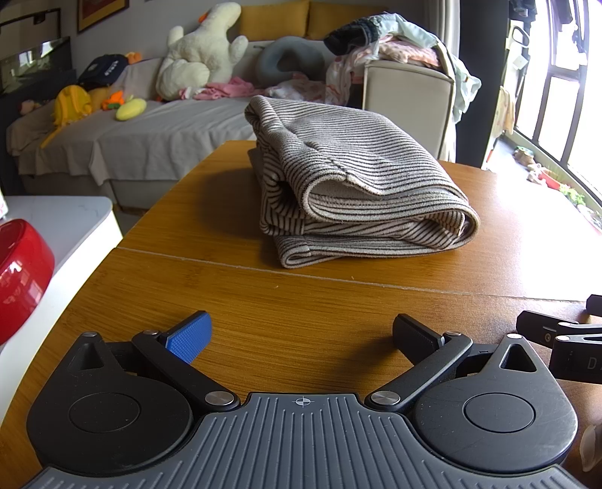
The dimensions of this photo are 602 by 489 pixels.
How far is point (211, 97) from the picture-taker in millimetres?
1036

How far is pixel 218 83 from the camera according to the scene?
108.6 centimetres

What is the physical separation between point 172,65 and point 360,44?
41.52 inches

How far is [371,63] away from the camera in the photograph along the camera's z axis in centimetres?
59.9

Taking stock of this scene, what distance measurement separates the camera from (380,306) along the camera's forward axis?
16.7cm

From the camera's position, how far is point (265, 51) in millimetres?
1047

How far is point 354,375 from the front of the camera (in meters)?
0.131

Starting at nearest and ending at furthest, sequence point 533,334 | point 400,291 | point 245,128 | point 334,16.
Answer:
point 533,334, point 400,291, point 245,128, point 334,16

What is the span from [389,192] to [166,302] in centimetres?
16.0

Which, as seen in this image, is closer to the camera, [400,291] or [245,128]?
[400,291]

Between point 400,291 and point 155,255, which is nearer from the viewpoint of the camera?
point 400,291

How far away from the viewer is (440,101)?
593 mm

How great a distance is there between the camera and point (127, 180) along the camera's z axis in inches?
39.57

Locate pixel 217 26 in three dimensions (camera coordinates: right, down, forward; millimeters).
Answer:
(-412, -1100, 1023)

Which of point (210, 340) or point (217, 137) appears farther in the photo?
point (217, 137)

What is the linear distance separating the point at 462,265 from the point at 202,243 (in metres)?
0.206

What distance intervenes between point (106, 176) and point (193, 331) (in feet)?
4.147

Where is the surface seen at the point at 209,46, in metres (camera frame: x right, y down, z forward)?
(-0.432, -0.959, 1.030)

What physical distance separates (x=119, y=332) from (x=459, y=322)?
213 millimetres

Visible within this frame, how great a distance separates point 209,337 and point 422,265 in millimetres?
153

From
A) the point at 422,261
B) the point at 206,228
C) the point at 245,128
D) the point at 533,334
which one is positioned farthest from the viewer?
the point at 245,128

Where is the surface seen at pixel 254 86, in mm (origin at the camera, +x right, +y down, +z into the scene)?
(-213, -750, 1135)

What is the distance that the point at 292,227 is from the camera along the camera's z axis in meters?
0.186
